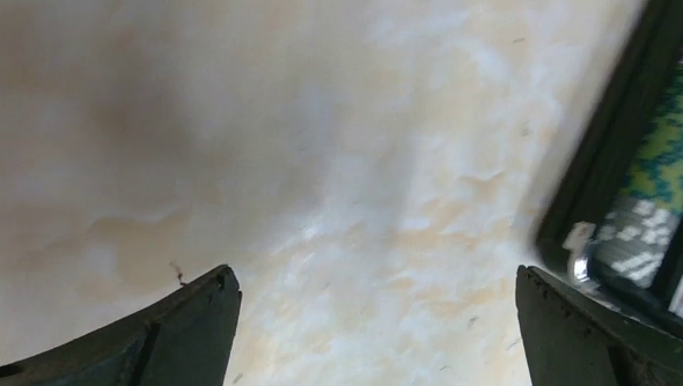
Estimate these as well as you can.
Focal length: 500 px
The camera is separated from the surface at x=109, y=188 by 169 mm.
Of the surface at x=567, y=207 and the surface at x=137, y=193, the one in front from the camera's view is the surface at x=137, y=193.
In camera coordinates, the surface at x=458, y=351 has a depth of 246 mm.
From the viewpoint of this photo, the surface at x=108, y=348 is 87 mm away.
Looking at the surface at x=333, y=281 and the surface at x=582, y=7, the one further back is the surface at x=582, y=7.
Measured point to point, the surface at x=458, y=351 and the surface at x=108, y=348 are 195 mm apart.
